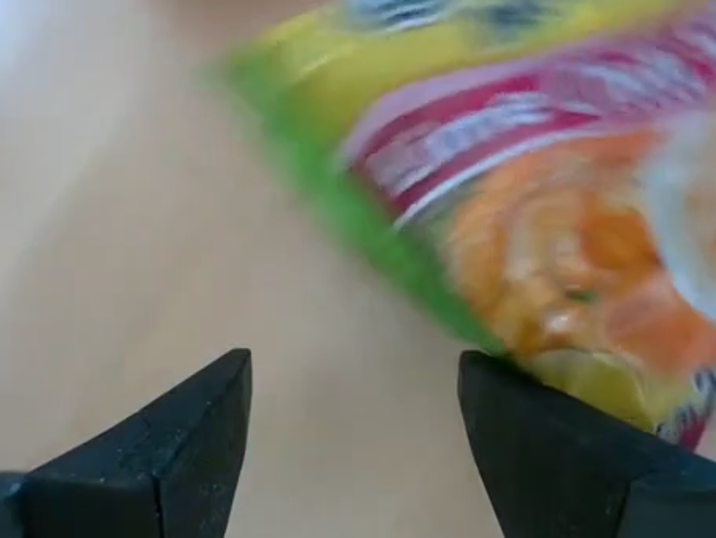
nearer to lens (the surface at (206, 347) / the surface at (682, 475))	the surface at (682, 475)
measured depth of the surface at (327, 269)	5.8 in
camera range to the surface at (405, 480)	5.4 in
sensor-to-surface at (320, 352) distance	5.7 in
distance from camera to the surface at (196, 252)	6.0 in
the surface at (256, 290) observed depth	5.9 in
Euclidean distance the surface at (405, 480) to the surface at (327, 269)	2.4 in
